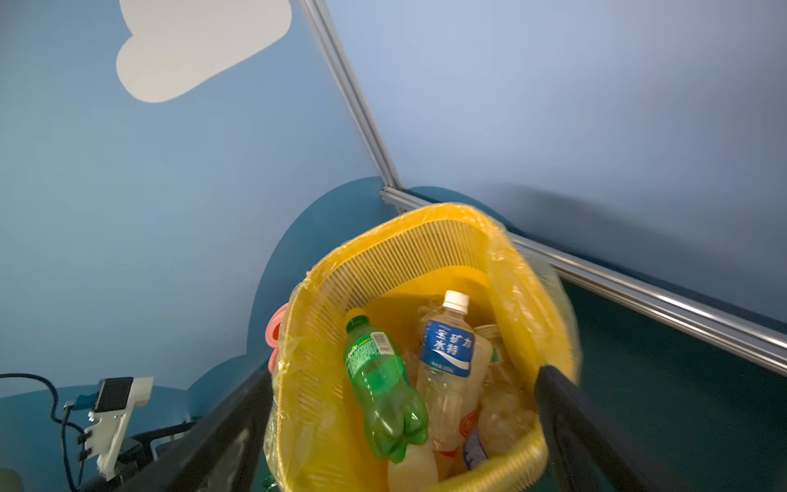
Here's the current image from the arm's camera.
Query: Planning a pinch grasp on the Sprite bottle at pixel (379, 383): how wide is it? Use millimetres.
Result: Width-wise, the Sprite bottle at pixel (379, 383) comes in at 58 millimetres.
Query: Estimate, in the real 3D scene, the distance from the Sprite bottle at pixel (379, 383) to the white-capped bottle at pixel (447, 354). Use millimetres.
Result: Measured in 3D, the distance from the Sprite bottle at pixel (379, 383) to the white-capped bottle at pixel (447, 354) is 94 millimetres.
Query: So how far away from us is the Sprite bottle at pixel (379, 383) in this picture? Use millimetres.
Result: The distance from the camera to the Sprite bottle at pixel (379, 383) is 275 millimetres.
